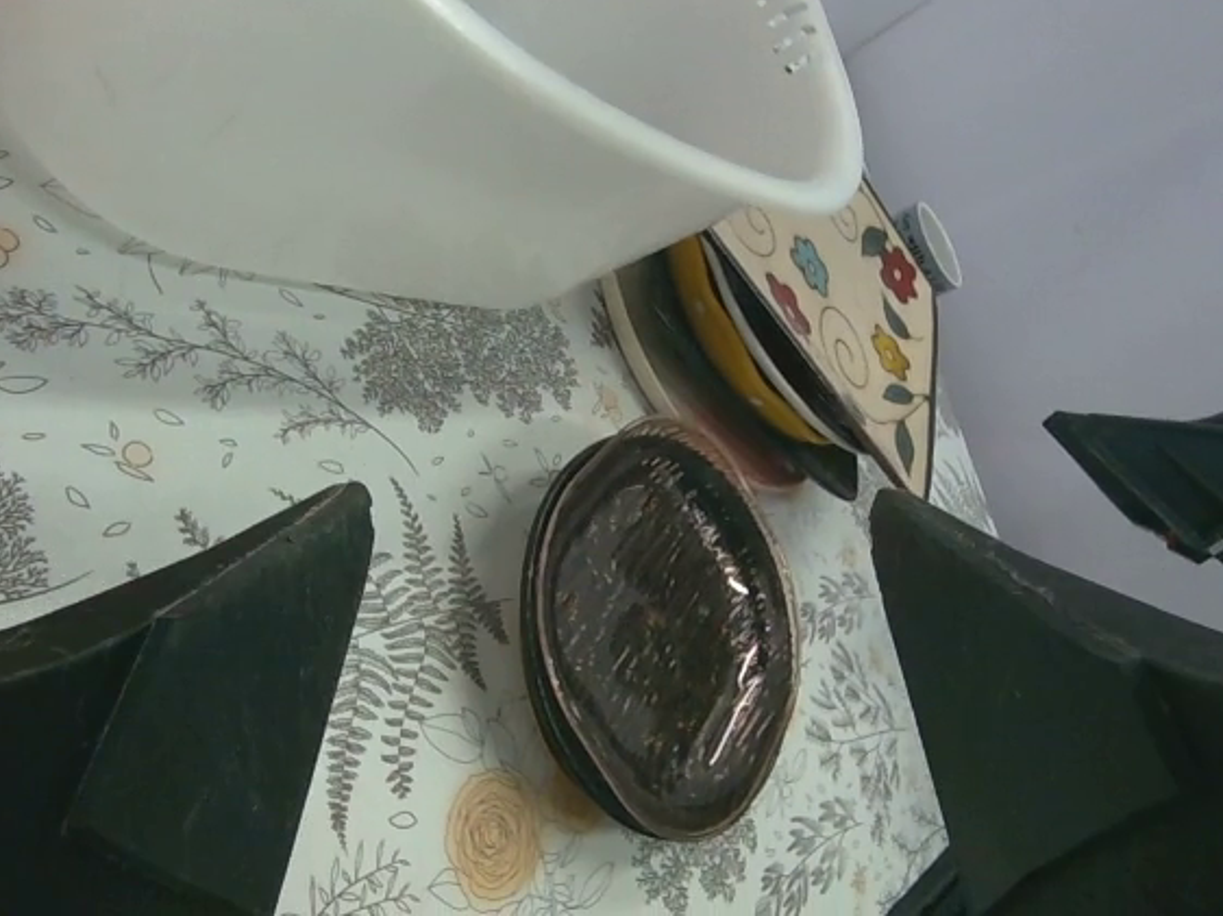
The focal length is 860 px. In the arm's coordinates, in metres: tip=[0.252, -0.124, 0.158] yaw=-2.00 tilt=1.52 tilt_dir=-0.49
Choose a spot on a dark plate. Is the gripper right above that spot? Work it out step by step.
Dark plate: pixel (656, 588)
Where the gripper would land: (222, 670)
Gap right in the picture ≈ 0.145 m
Gap up in the picture ≈ 0.062 m
Picture right, in the arm's axes = (cos(yaw), sin(yaw)) = (cos(-2.00), sin(-2.00)) = (-0.416, -0.909)
Picture up, in the arm's axes = (-sin(yaw), cos(yaw)) = (0.909, -0.416)
Move = gap right · picture right + gap up · picture up = 0.145 · (-0.416, -0.909) + 0.062 · (0.909, -0.416) = (-0.004, -0.158) m
New position = tip + move = (0.252, -0.124) + (-0.004, -0.158) = (0.248, -0.282) m
Length of the move = √((-0.004)² + (-0.158)²) = 0.158 m
Lined up (within 0.02 m)? 0.158 ≥ 0.02, so no
